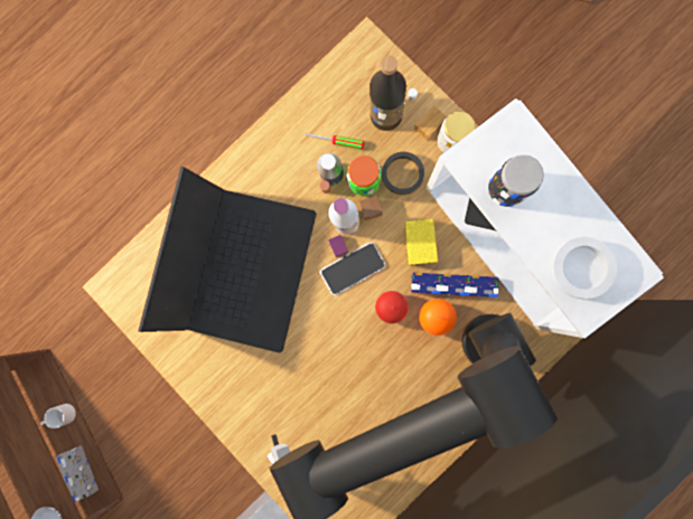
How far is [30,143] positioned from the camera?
2374mm

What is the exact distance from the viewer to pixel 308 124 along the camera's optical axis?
137.2 centimetres

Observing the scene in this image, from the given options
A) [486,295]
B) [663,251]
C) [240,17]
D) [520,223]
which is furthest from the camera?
[240,17]

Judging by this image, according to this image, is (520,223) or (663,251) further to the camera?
(663,251)

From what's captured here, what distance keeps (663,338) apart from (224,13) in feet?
6.661

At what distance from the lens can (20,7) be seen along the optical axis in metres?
2.418

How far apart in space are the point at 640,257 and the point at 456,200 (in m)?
0.427

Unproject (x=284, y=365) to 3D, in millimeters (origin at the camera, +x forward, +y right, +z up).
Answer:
(1335, -142, -243)

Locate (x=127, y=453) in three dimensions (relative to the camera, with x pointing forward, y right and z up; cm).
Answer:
(226.6, -85.6, -75.8)

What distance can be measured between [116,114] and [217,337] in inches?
56.54

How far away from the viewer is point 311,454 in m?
0.948

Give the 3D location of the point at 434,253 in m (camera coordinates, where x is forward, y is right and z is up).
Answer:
(1.295, 0.197, 0.014)

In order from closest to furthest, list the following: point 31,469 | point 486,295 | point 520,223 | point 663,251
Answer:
1. point 520,223
2. point 486,295
3. point 31,469
4. point 663,251

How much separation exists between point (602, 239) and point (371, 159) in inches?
19.31

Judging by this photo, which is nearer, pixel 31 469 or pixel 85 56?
pixel 31 469

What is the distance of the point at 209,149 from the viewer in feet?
7.658

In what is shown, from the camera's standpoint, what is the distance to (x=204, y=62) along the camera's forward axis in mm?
2361

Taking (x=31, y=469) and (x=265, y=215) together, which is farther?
(x=31, y=469)

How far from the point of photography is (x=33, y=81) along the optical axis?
2.393 meters

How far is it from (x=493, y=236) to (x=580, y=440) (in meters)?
0.469

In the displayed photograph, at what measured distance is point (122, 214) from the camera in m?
2.334

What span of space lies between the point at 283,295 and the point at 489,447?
24.08 inches

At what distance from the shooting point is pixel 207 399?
4.392ft
